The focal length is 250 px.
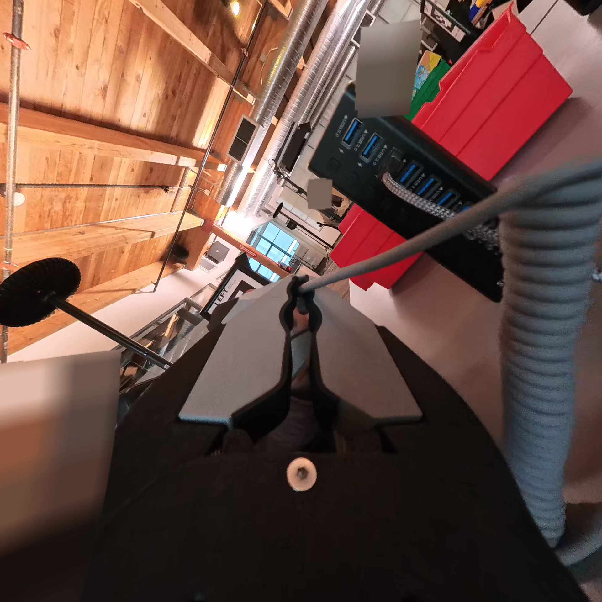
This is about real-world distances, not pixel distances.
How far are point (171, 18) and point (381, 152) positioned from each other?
355.8 cm

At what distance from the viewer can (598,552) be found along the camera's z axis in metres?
0.085

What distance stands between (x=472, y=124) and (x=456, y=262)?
7.79 inches

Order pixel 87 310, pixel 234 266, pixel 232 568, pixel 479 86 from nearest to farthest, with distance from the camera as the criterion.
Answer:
pixel 232 568 → pixel 479 86 → pixel 234 266 → pixel 87 310

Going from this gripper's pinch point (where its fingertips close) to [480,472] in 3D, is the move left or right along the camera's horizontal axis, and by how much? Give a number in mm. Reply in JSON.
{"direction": "right", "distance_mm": 39}

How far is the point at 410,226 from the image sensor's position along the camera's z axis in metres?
0.167

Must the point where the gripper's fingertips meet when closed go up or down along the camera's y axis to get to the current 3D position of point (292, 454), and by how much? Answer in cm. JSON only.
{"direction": "down", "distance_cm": 4.6}

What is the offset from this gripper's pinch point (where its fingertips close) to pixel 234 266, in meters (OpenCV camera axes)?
(-0.256, -0.121, 0.821)

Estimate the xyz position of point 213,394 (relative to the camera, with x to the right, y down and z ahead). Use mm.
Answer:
(-24, 26, 70)

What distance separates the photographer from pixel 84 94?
240.8 centimetres

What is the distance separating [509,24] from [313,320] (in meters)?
0.337

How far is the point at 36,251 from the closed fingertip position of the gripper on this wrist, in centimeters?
379.0

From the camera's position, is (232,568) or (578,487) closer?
(232,568)

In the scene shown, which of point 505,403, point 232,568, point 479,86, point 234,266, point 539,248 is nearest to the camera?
point 232,568

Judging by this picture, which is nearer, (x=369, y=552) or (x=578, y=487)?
(x=369, y=552)

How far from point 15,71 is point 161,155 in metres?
1.796

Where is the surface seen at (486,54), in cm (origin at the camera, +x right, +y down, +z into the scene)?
(17.5, -23.2, 23.8)

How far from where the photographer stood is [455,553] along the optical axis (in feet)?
0.133

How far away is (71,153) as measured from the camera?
8.500ft

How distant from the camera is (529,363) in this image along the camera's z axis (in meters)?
0.076

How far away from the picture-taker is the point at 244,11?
356.7cm

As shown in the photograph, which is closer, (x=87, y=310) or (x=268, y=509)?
(x=268, y=509)

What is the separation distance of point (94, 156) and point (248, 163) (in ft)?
7.616

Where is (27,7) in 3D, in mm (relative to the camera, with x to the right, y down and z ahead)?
(-1923, -2069, 1777)

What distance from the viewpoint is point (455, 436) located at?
60 mm

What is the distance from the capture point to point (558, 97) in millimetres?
248

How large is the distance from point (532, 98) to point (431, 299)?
22.1 centimetres
